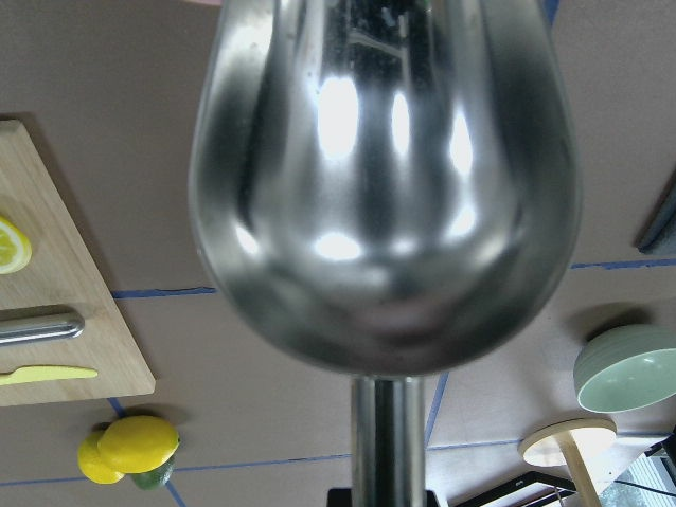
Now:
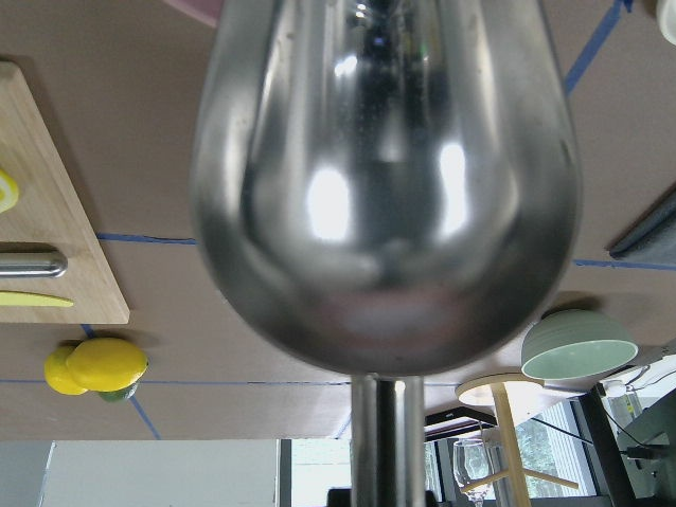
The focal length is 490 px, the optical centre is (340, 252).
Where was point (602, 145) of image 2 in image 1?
[590, 123]
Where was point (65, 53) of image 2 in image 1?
[59, 102]
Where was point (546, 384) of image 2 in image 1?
[619, 430]
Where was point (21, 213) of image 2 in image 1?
[37, 271]
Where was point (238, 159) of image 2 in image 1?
moved
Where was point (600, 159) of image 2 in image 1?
[593, 139]
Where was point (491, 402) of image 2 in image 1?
[562, 460]
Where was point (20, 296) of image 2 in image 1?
[46, 369]
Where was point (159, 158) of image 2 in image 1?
[158, 199]
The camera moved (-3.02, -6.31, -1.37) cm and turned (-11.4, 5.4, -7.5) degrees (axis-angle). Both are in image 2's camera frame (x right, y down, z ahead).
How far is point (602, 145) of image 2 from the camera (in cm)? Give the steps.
In image 1: (590, 123)
Lens distortion: small
Corrected for the turn = (590, 123) rotated by (11.4, -5.4, 7.5) degrees = (570, 53)
Parallax in y = 53 − 145 = -92 px
Pixels from centre = 53 − 252 = -199 px
Depth = (focal length × move down − pixels from centre × move ahead) ÷ parallax = (490 × (-6.31) − (-199) × (-1.37)) ÷ (-92) = (-3091.9 − 272.63) ÷ (-92) = -3364.53 ÷ (-92) = 36.6 cm
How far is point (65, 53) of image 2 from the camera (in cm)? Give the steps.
In image 1: (59, 102)
Lens distortion: small
Corrected for the turn = (59, 102) rotated by (11.4, -5.4, 7.5) degrees = (-5, -74)
Parallax in y = -74 − 53 = -127 px
Pixels from centre = -74 − 252 = -326 px
Depth = (focal length × move down − pixels from centre × move ahead) ÷ parallax = (490 × (-6.31) − (-326) × (-1.37)) ÷ (-127) = (-3091.9 − 446.62) ÷ (-127) = -3538.52 ÷ (-127) = 27.9 cm
